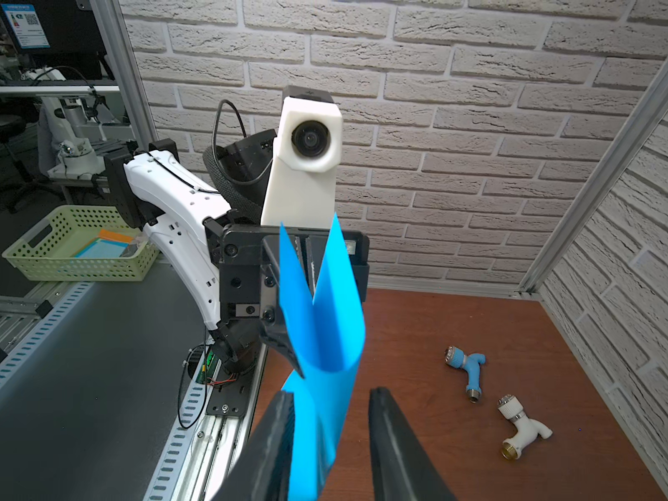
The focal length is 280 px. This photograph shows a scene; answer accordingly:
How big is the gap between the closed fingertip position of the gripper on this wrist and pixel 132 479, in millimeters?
546

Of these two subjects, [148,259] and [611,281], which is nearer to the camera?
[611,281]

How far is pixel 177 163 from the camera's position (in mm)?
371

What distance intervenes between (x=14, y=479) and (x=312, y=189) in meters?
0.65

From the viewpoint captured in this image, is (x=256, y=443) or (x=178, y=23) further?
(x=178, y=23)

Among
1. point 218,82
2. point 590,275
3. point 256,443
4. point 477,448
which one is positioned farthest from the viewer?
point 590,275

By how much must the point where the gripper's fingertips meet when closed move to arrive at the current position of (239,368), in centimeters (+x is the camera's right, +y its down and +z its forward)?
(-18.5, 16.4, 45.5)

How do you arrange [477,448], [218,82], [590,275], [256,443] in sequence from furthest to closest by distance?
[590,275]
[218,82]
[477,448]
[256,443]

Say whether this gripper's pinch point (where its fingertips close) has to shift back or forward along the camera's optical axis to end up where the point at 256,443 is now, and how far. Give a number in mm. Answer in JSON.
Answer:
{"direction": "back", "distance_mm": 33}

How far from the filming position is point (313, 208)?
187 mm

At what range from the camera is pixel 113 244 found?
0.81 m

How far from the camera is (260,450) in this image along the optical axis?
6.1cm

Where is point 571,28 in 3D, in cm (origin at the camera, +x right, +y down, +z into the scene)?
(41.4, -36.1, 48.3)

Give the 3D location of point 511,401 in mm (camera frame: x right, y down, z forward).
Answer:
(333, 264, 530)

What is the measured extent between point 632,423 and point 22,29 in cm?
141.3

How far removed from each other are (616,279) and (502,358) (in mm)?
286

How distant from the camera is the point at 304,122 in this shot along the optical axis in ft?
0.50

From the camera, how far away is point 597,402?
57.2cm

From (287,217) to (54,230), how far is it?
0.95m

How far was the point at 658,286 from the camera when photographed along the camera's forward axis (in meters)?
0.53

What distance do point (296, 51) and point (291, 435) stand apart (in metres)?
0.60

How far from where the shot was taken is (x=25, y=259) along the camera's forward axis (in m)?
0.66

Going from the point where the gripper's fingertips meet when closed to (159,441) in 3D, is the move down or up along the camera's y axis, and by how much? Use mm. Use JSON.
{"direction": "down", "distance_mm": 252}

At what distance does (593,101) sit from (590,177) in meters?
0.17

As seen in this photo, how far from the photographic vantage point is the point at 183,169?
1.200 feet

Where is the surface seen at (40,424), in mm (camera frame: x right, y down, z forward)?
(-507, 280, 487)

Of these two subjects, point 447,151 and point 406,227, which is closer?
point 447,151
